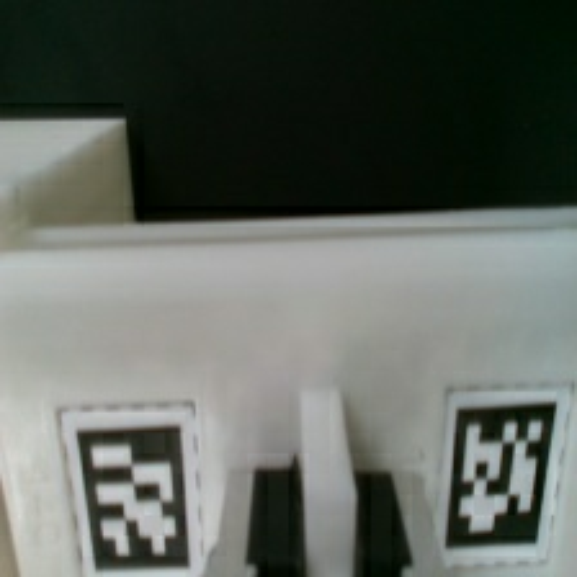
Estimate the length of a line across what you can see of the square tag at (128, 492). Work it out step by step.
True size ~ 2.4 cm
Edge pixels: (73, 494), (199, 490)
Apparent size = sqrt((199 - 73)**2 + (494 - 490)**2) = 126 px
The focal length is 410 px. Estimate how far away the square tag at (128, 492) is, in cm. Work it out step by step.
Depth = focal length * true size / apparent size = 410 * 2.4 / 126 = 7.8 cm
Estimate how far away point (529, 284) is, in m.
0.070
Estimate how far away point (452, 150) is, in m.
0.118
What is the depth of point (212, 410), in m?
0.074
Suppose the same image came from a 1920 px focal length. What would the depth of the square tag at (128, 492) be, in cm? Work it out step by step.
Depth = focal length * true size / apparent size = 1920 * 2.4 / 126 = 36.6 cm
